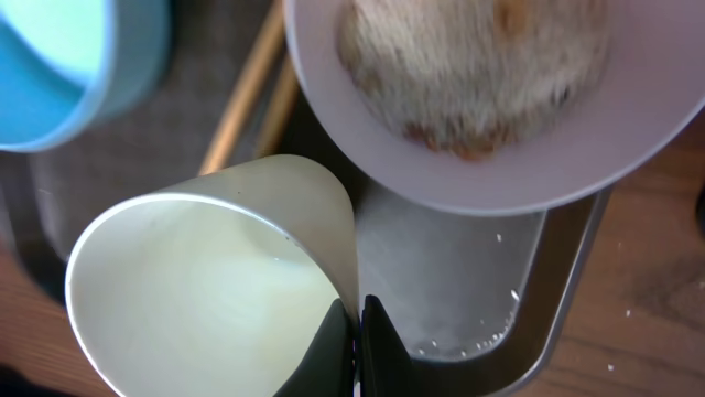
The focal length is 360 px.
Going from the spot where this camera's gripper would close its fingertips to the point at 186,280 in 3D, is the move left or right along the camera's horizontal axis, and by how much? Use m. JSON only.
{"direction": "left", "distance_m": 0.059}

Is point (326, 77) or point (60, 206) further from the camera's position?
point (60, 206)

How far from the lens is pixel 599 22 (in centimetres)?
12.5

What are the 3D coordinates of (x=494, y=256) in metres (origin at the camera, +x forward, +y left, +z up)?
(0.168, -0.068, -0.028)

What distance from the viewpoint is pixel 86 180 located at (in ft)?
0.655

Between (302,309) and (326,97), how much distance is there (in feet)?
0.276

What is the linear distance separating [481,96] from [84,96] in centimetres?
19.3

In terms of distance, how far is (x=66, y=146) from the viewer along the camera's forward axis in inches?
7.68

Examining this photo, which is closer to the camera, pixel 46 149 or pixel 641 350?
pixel 641 350

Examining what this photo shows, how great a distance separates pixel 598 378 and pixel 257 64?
227mm

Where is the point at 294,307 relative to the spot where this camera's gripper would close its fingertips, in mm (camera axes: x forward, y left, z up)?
(52, 22, -10)

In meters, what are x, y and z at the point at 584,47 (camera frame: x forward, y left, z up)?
(0.126, -0.084, 0.053)

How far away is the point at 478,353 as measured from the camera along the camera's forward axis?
0.609 feet

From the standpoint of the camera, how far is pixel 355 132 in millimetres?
128

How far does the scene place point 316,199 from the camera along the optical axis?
0.393ft

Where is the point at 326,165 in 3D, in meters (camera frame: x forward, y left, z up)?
(0.170, 0.011, 0.015)

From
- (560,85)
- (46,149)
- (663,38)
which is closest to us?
(663,38)

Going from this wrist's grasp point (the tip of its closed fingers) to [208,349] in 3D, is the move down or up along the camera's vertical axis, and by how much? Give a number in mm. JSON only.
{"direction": "down", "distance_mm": 18}

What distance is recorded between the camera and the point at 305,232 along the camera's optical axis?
0.090 metres

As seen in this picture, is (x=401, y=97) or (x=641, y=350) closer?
(x=401, y=97)

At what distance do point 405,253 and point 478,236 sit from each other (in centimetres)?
3.5

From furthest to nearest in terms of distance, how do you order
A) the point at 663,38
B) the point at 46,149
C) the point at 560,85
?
the point at 46,149, the point at 560,85, the point at 663,38

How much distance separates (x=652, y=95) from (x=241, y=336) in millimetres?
156

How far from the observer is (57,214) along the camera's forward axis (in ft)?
0.696

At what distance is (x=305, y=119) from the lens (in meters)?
0.165

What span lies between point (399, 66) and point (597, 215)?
10.7cm

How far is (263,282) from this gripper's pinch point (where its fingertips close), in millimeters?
68
